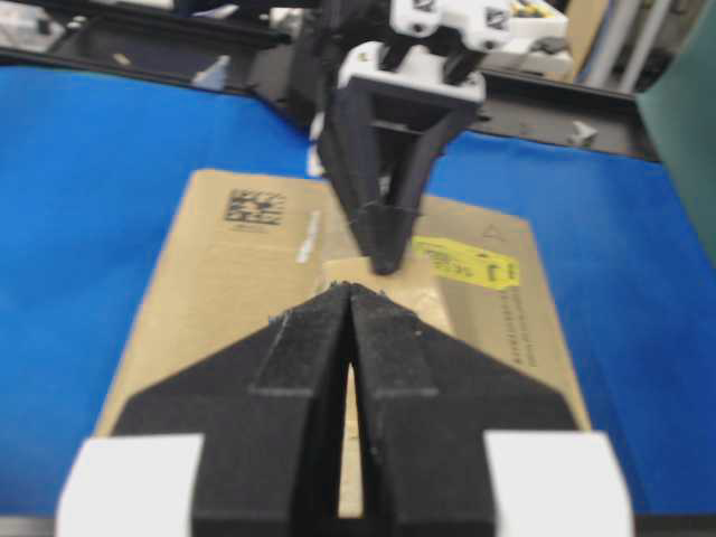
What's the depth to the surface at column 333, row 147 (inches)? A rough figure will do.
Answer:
around 13 in
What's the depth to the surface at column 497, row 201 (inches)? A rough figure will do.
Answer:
around 26 in
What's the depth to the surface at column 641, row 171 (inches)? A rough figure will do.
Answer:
around 30 in
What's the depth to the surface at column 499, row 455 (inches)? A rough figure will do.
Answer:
around 3 in
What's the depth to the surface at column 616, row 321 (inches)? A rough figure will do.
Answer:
around 22 in
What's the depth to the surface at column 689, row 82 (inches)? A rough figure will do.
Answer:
around 31 in
